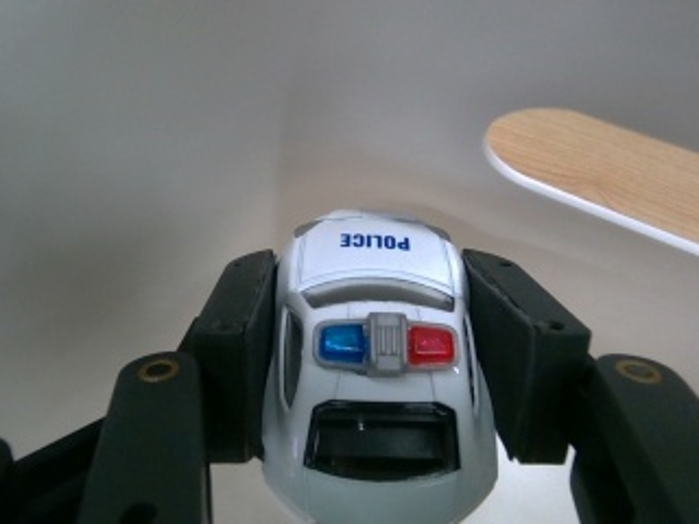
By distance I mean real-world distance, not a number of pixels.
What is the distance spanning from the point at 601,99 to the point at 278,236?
5.74 inches

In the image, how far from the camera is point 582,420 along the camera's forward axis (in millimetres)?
72

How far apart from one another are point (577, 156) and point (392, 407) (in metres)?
0.161

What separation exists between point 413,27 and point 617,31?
0.087m

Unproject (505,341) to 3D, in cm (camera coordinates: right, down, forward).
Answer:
(2.6, 1.3, 8.0)

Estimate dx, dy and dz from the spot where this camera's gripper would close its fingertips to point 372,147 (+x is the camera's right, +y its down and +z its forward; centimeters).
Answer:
(0.6, -5.4, 8.6)

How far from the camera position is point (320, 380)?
75mm

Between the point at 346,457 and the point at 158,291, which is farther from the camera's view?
the point at 158,291

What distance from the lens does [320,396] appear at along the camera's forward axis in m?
0.074

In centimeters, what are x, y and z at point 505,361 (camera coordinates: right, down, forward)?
(2.6, 1.6, 8.0)

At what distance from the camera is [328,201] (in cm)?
19.2

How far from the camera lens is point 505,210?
7.47 inches

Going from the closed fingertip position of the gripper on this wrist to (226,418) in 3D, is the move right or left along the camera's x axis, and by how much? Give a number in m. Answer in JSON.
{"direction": "left", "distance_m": 0.022}

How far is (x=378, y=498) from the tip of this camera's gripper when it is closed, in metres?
0.052

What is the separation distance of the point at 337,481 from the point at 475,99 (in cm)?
17.6

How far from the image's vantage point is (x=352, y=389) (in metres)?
0.074

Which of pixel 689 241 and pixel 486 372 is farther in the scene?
pixel 689 241

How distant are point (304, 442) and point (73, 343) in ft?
0.480

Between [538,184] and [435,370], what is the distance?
0.139 metres

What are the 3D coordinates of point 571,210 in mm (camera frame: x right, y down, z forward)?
(86, -20, 189)

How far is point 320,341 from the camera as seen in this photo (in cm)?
7.8

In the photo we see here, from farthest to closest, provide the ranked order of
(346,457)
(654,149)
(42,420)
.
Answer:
(654,149)
(42,420)
(346,457)

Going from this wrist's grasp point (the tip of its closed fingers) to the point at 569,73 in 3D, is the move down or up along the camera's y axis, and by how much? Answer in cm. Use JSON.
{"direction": "up", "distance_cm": 8.7}

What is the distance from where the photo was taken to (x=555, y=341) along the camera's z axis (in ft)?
0.233

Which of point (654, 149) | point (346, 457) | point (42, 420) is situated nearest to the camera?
point (346, 457)

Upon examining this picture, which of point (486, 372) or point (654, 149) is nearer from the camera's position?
point (486, 372)

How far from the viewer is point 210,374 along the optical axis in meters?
0.071
